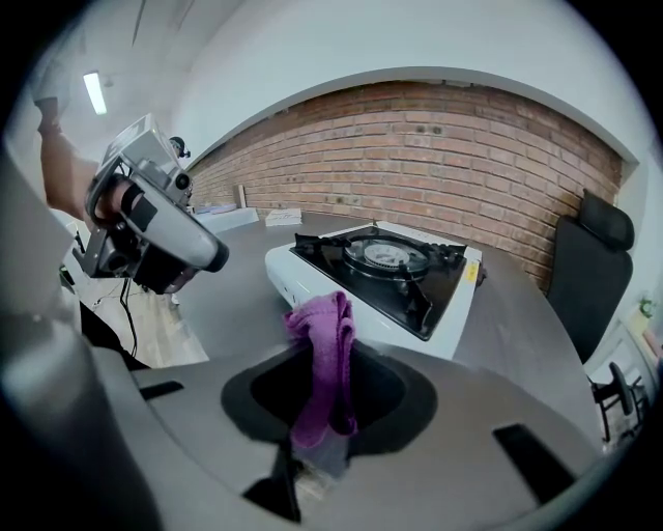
The photo places the surface at (193, 312) at a depth of 22.0 cm.
The purple cloth at (322, 352) has a depth from the camera of 8.7 cm.
Comparing how far the surface at (318, 366) and the surface at (275, 259) are from the camera, the farther is the surface at (275, 259).
